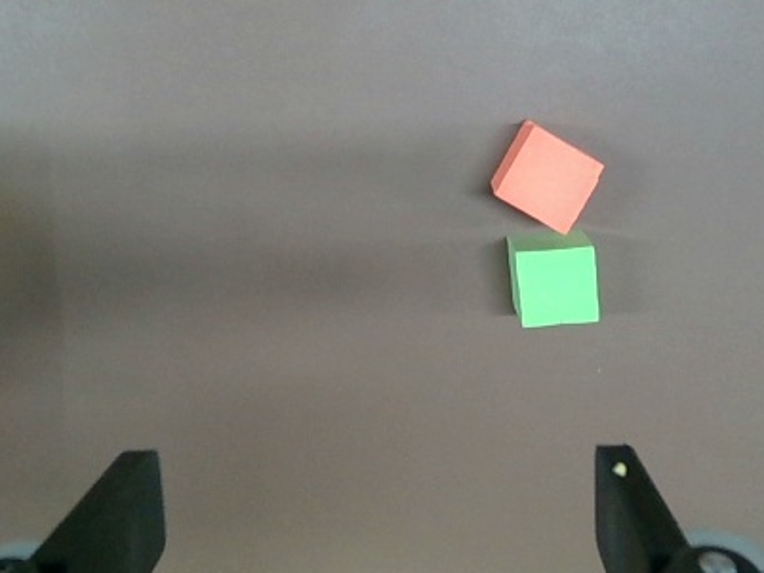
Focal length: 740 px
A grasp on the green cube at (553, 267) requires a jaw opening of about 62 mm.
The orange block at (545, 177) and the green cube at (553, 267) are 67 mm apart.
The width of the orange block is 69 mm.
